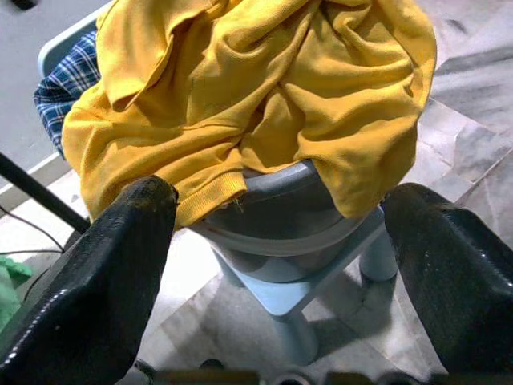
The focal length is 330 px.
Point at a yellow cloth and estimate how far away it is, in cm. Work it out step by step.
Location: (214, 88)
Opposite edges: (70, 113), (420, 113)
Span in pixels = 420 - 70 = 350 px
Physical span ≈ 28.6 cm
Distance = focal length * physical span / span in pixels = 330 * 28.6 / 350 = 27.0 cm
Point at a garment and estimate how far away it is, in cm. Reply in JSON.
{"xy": [75, 74], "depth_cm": 33.2}
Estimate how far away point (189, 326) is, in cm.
76.7
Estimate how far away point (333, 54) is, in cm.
26.0
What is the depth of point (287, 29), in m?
0.254
